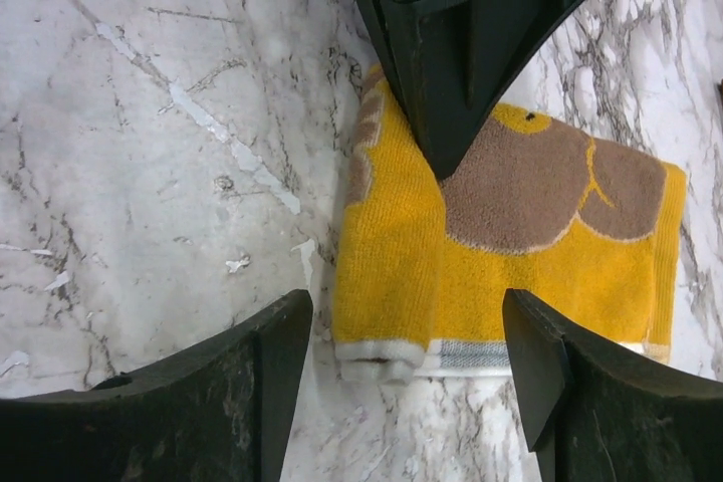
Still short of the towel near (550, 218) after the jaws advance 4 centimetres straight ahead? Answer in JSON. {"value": true}
